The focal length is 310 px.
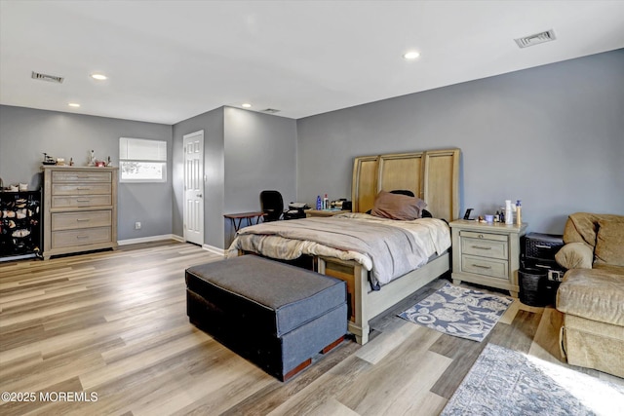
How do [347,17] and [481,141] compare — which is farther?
[481,141]

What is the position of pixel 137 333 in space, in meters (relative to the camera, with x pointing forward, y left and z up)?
(2.43, 1.38, -1.00)

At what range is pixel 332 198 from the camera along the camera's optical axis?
5.51 metres

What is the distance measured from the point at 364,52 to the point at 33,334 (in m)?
3.73

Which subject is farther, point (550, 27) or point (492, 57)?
point (492, 57)

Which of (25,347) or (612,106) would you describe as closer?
(25,347)

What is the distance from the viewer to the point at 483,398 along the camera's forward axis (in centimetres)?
167

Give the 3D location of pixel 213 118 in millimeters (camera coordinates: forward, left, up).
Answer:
(5227, 1690, 1532)

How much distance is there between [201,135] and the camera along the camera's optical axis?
217 inches

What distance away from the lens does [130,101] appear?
4.66 m

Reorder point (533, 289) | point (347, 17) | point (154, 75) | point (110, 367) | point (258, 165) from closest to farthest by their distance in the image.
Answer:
point (110, 367) < point (347, 17) < point (533, 289) < point (154, 75) < point (258, 165)

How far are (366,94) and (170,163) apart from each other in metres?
4.43

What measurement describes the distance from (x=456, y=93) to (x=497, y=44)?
3.85 feet

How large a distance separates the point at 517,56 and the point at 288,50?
7.58 feet

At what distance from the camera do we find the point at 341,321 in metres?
2.17

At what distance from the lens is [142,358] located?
6.86ft

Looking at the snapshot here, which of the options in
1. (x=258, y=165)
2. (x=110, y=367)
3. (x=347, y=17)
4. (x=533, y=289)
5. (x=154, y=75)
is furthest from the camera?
(x=258, y=165)

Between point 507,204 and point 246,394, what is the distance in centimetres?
324

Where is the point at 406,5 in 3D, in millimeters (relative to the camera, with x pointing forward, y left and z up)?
(2193, -674, 1454)

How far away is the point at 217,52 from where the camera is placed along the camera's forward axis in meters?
2.94

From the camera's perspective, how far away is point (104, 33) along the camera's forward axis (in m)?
2.57

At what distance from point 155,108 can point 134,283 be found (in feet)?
9.72

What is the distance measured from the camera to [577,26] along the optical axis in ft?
8.20
